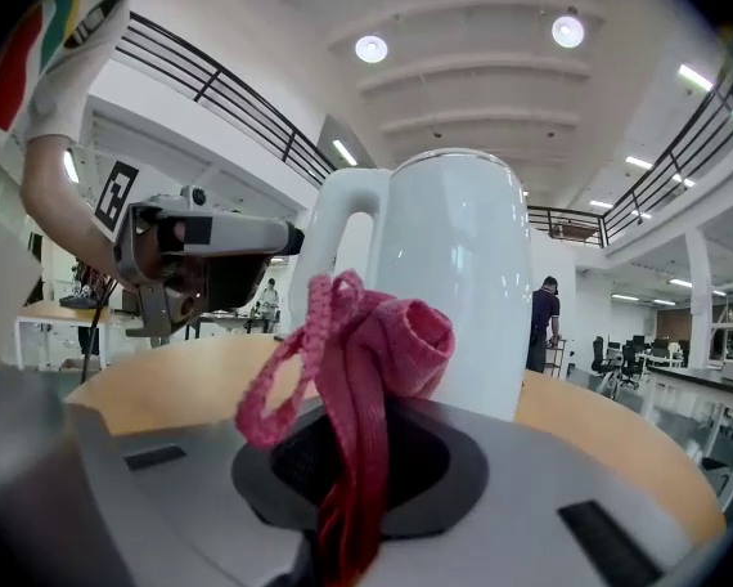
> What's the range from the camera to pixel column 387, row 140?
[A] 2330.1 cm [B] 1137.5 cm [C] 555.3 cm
C
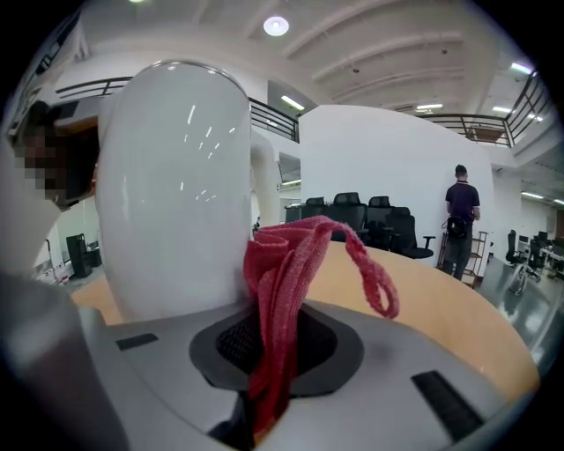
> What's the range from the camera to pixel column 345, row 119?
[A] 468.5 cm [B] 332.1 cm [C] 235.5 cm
C
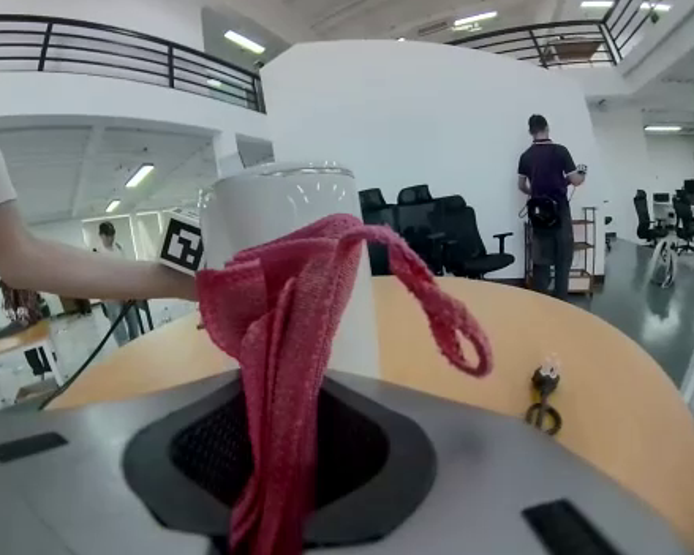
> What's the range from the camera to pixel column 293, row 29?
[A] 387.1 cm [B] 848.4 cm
A
